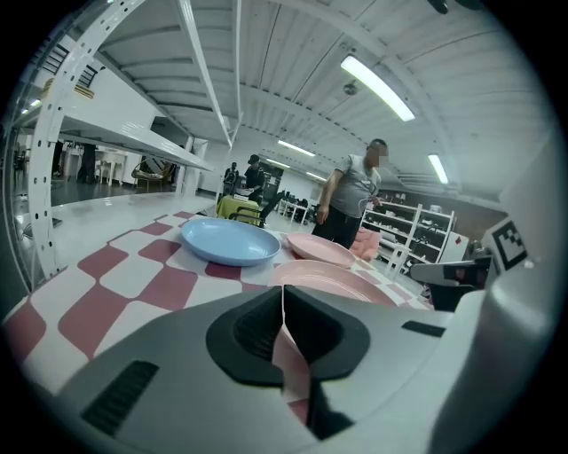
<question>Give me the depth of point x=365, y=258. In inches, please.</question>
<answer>I'd estimate 55.2 inches.</answer>
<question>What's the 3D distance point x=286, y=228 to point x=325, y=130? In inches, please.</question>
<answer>115.7 inches</answer>
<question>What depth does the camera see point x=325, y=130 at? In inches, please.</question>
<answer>113.7 inches.</answer>
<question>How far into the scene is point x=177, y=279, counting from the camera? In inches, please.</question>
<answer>6.4 inches or so.</answer>
